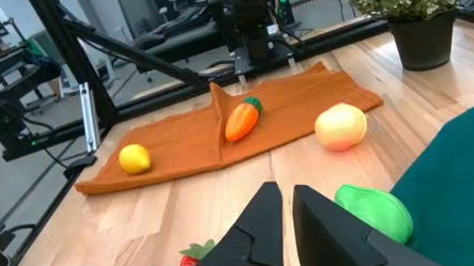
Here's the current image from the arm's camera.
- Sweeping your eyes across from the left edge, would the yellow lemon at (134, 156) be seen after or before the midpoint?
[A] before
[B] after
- A
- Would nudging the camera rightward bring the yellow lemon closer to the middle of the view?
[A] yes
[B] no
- B
